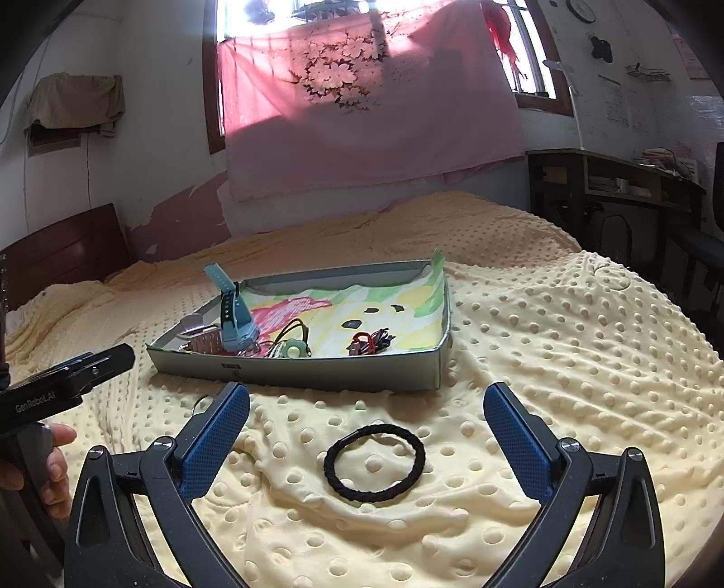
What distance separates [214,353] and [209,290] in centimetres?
31.1

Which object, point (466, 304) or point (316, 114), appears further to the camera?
point (316, 114)

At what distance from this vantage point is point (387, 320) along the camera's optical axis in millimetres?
312

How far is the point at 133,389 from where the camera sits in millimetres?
245

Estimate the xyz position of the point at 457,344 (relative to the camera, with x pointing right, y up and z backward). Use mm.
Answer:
(84, -35, -238)

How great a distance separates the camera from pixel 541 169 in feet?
2.846

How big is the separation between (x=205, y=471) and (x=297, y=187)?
4.008ft

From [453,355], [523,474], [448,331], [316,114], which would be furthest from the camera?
[316,114]

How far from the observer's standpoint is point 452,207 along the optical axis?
77.7 cm

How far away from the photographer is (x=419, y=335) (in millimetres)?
264

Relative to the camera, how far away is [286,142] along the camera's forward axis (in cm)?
103.6

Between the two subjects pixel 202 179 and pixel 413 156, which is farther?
pixel 202 179

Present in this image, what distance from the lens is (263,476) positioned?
146mm

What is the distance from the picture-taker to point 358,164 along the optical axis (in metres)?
1.050

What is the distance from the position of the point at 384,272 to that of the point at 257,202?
3.350ft

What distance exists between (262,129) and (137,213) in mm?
1003

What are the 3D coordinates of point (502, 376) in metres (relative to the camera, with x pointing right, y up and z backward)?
(0.110, -0.056, -0.197)

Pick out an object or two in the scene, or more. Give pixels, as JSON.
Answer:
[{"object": "black hair tie", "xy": [374, 462]}]
